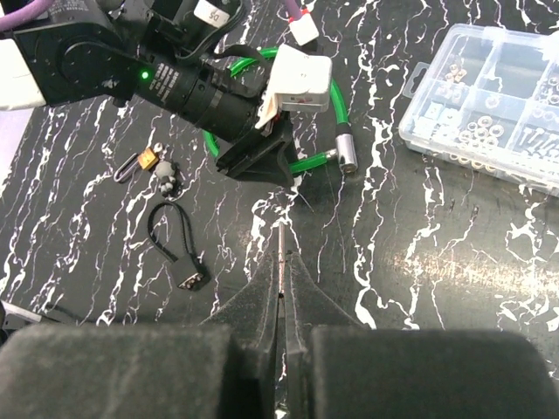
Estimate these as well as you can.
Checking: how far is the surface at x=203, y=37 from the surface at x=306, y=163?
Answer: ~18.6 centimeters
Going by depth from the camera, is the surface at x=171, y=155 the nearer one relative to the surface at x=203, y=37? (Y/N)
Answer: N
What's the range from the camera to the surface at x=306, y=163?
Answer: ~44.0 centimeters
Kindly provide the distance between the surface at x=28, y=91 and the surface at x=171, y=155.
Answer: ~30.2 centimeters
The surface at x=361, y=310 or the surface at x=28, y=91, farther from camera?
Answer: the surface at x=361, y=310
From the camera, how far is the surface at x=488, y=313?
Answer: ~33.3 centimeters
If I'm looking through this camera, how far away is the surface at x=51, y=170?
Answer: ~67.5 centimeters
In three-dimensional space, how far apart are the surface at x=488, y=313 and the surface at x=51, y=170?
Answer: ~70.3 centimeters
